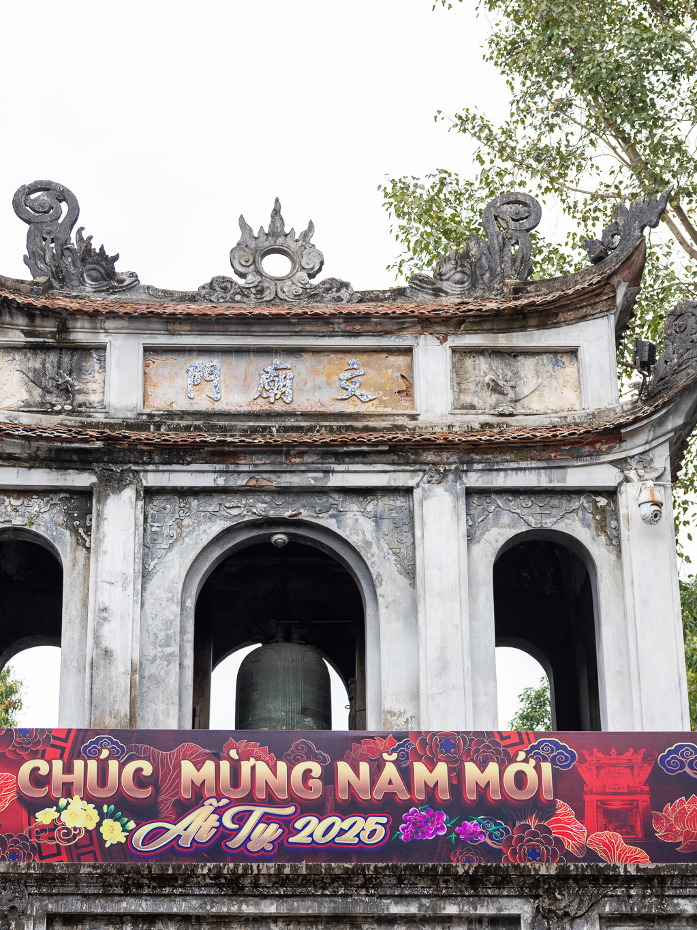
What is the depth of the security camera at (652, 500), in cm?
1402.3
